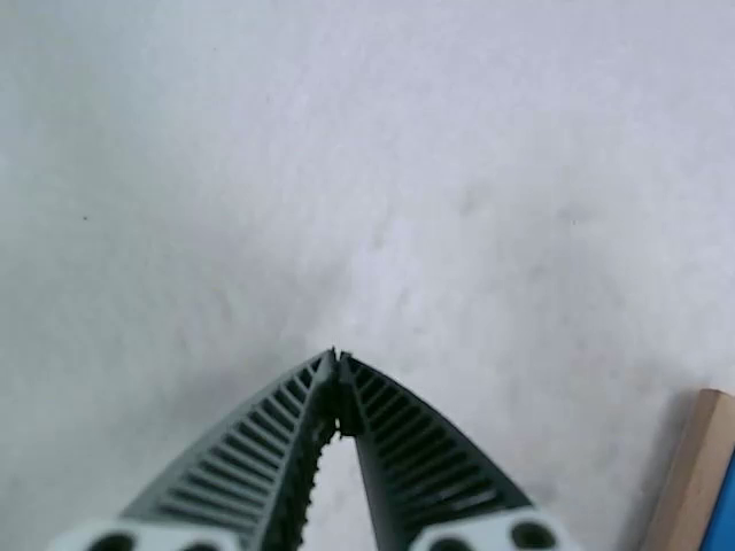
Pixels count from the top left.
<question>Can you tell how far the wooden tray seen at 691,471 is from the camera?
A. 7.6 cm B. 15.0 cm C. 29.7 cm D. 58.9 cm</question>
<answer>B. 15.0 cm</answer>
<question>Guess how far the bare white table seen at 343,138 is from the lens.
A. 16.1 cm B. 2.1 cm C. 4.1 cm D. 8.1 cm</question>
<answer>A. 16.1 cm</answer>
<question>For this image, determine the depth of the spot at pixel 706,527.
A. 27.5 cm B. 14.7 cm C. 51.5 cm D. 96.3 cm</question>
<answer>B. 14.7 cm</answer>
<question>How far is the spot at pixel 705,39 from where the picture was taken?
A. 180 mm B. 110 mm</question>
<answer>A. 180 mm</answer>
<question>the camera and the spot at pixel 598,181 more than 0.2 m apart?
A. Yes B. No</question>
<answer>B. No</answer>
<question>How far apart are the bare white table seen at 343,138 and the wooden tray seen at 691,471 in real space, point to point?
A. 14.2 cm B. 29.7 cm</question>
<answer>A. 14.2 cm</answer>
